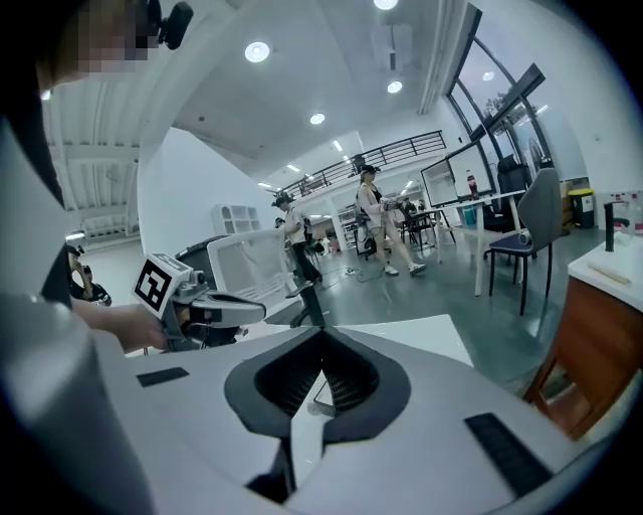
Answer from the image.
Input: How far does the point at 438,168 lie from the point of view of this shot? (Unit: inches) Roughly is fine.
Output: I'd say 50 inches.
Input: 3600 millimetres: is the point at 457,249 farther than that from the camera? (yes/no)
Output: No
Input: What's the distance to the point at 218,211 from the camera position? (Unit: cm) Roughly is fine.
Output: Its depth is about 239 centimetres.
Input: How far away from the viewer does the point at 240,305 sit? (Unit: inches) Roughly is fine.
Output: Around 8 inches.
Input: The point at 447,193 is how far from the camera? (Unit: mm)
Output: Approximately 1289 millimetres.
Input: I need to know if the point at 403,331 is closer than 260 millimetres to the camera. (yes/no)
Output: No
